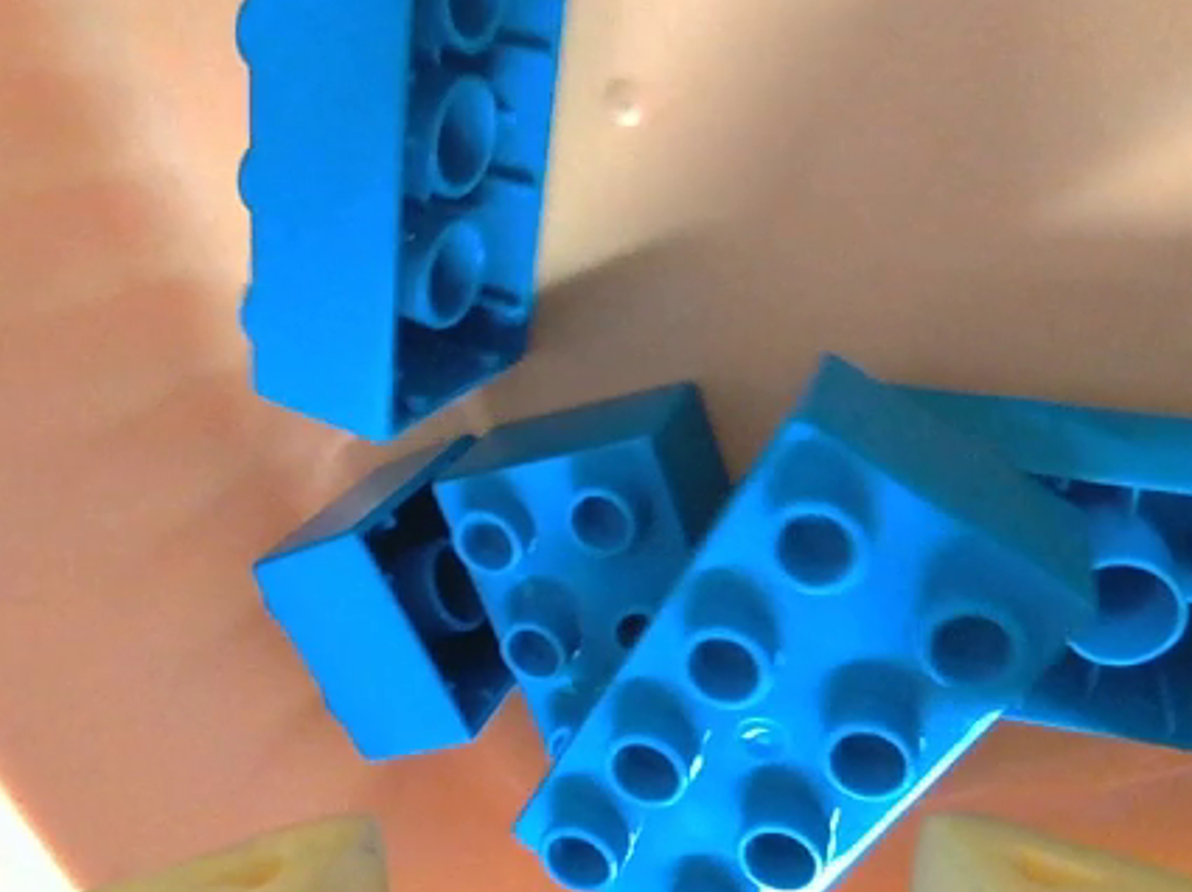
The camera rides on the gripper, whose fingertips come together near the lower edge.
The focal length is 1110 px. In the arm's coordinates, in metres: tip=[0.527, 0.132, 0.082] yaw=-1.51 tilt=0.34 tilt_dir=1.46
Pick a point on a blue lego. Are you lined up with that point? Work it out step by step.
Blue lego: at (399, 26)
Going straight down, the gripper lands at: (701, 753)
Gap right in the image ≈ -0.034 m
Gap up in the image ≈ 0.066 m
Image right, in the arm's axes = (cos(yaw), sin(yaw)) = (cos(-1.51), sin(-1.51)) = (0.061, -0.998)
Image up, in the arm's axes = (-sin(yaw), cos(yaw)) = (0.998, 0.061)
Move = gap right · image right + gap up · image up = -0.034 · (0.061, -0.998) + 0.066 · (0.998, 0.061) = (0.064, 0.038) m
Goal = tip + move = (0.527, 0.132) + (0.064, 0.038) = (0.591, 0.170) m
Distance to move = √(0.064² + 0.038²) = 0.074 m
Lined up (within 0.02 m)? 0.074 ≥ 0.02, so no
